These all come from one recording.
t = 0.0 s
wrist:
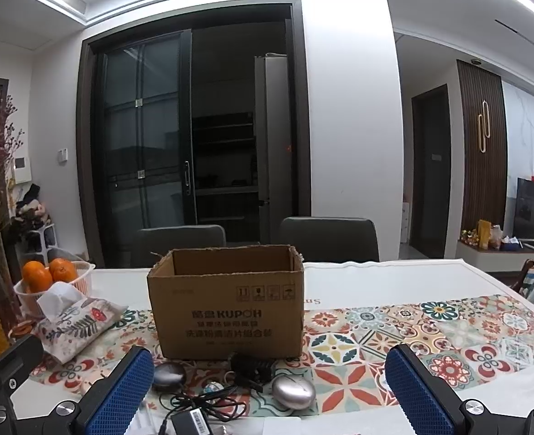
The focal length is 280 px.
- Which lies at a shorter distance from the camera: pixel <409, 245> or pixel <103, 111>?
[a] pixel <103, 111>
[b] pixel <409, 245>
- [a] pixel <103, 111>
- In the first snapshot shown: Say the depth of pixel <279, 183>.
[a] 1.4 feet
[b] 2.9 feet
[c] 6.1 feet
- [c] 6.1 feet
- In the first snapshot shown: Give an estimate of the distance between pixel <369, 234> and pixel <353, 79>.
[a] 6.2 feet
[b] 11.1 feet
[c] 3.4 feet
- [c] 3.4 feet
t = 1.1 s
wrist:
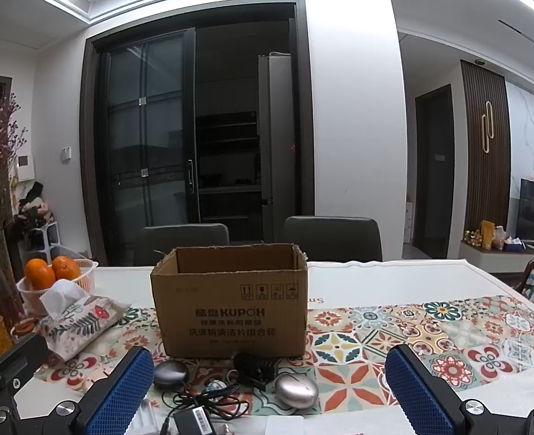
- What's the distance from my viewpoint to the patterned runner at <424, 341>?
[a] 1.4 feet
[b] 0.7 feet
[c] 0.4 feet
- [a] 1.4 feet
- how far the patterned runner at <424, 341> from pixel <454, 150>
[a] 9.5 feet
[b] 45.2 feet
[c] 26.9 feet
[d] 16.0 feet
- [a] 9.5 feet
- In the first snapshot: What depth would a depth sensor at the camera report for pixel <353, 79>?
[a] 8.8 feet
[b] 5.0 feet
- [b] 5.0 feet
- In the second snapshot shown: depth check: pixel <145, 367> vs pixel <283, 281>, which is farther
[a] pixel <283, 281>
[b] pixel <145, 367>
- [a] pixel <283, 281>
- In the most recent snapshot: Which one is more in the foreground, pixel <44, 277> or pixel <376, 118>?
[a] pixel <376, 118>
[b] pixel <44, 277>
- [b] pixel <44, 277>
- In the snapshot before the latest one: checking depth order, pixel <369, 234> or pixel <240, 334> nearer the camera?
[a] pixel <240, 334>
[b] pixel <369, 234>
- [a] pixel <240, 334>
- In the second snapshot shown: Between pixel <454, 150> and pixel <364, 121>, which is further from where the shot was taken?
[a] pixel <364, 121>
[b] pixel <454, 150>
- [b] pixel <454, 150>
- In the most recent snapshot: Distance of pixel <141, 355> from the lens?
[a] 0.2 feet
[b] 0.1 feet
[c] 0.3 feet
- [c] 0.3 feet
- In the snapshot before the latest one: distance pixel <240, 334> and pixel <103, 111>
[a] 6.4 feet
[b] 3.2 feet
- [a] 6.4 feet
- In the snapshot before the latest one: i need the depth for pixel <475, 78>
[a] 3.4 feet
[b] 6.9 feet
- [b] 6.9 feet
